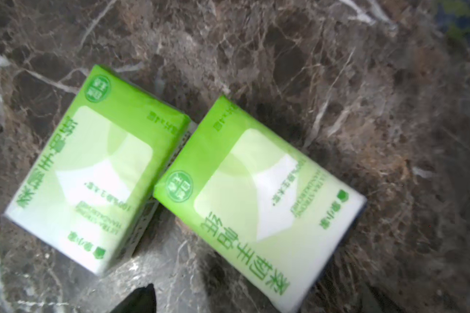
1. If the end effector wanted to touch the green pack at 272,210, how should it shift along each of its own axes? Report lengths in millimetres.
right 7, then up 28, then forward 14
